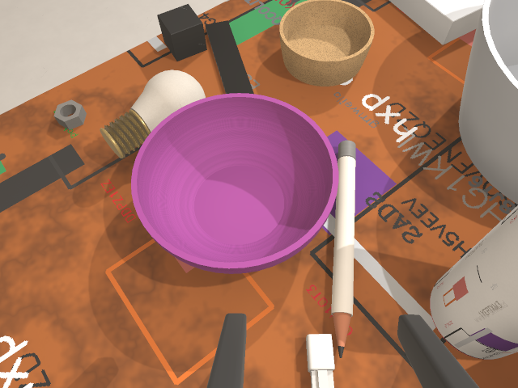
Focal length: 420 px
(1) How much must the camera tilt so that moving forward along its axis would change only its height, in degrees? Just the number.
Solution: 30
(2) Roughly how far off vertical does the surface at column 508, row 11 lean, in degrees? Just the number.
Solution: 12
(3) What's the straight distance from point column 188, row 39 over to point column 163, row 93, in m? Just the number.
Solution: 0.088
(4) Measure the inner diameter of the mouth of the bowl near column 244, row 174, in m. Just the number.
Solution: 0.118
